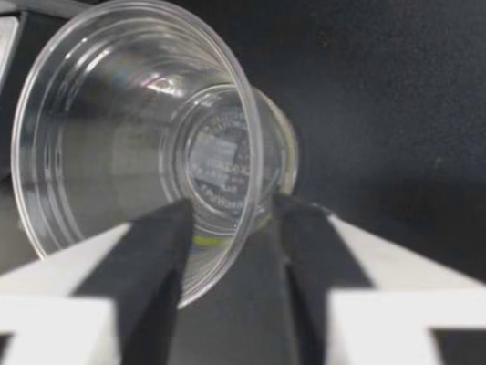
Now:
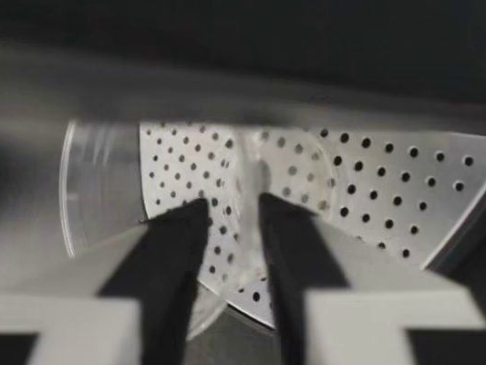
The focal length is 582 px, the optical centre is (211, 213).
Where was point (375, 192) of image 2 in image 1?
out of view
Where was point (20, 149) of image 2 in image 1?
out of view
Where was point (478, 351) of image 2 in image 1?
on the gripper
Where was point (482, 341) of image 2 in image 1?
on the gripper
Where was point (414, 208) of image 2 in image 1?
out of view
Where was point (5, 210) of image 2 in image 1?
out of view
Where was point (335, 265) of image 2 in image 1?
on the gripper
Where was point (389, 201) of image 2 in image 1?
out of view
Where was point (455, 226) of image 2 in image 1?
out of view
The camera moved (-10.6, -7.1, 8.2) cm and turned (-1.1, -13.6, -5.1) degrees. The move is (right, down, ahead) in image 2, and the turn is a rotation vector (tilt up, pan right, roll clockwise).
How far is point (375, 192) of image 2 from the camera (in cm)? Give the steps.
Same point in image 1: out of view, so can't triangulate
Depth by eye ≈ 21.0 cm
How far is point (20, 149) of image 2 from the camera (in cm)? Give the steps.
Same point in image 1: out of view, so can't triangulate
Depth by eye ≈ 44.3 cm
